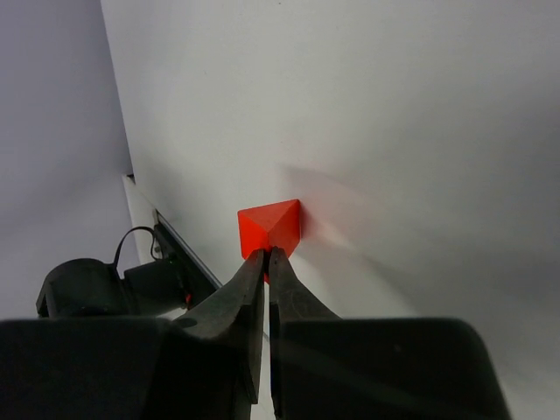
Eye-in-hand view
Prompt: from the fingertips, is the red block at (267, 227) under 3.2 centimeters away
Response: Yes

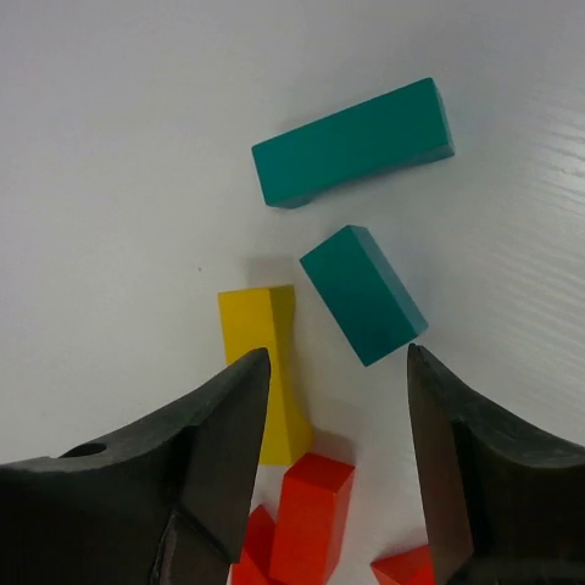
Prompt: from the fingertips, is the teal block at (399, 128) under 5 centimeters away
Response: No

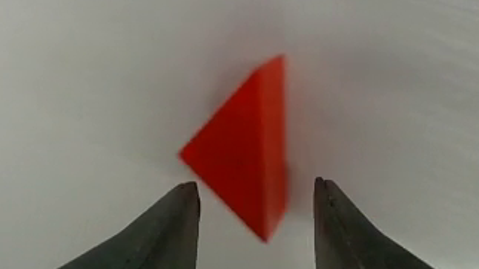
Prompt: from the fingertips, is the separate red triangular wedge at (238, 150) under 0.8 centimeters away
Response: No

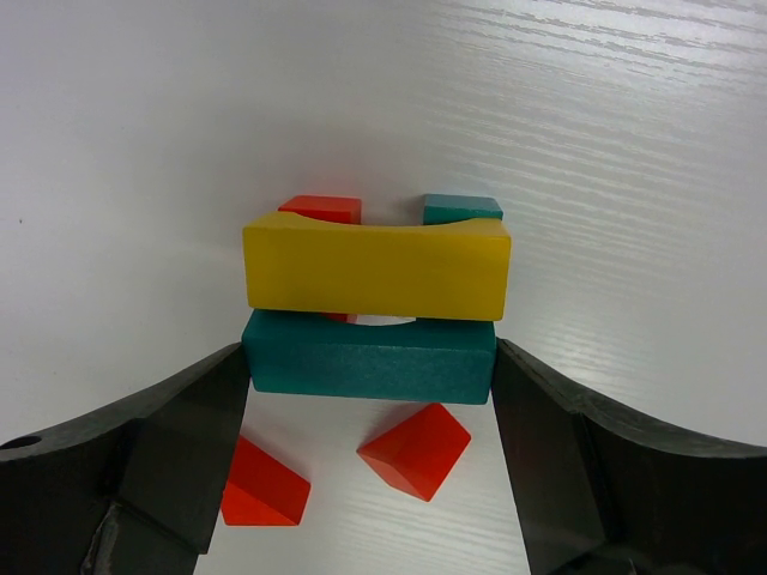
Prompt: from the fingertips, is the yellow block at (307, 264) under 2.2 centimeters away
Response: No

